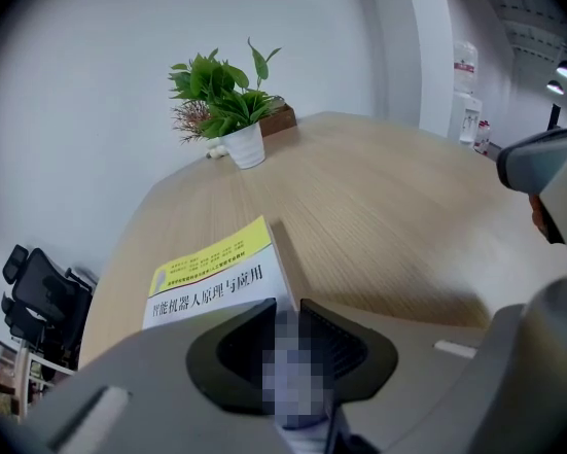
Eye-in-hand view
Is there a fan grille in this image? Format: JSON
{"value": false}
Point to a book, then give the depth in mm. Format: JSON
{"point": [215, 268], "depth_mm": 166}
Work out whether pixel (426, 175) or pixel (389, 254) is the more distant one. Format: JSON
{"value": "pixel (426, 175)"}
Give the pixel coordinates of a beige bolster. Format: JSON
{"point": null}
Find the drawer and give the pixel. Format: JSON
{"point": null}
